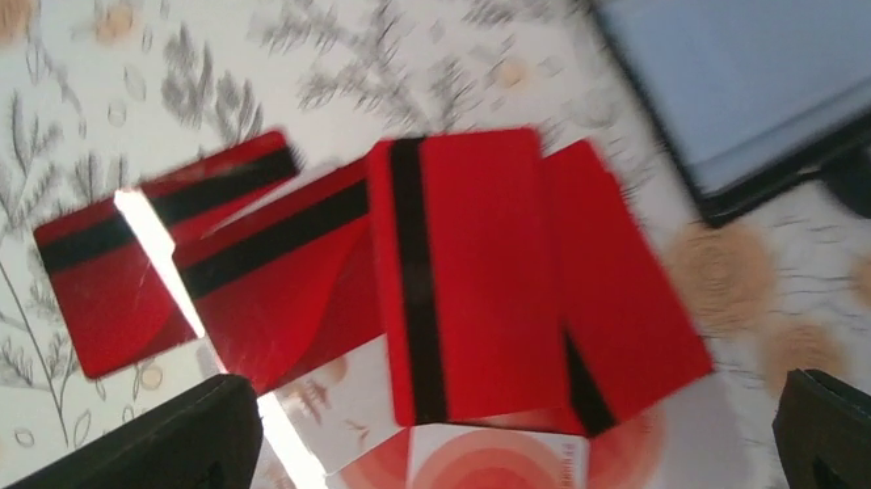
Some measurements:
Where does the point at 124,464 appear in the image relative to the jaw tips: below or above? below
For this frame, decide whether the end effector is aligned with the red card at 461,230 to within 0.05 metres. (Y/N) Y
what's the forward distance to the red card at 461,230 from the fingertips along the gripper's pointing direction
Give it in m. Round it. 0.09
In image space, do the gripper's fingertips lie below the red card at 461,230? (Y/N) Y
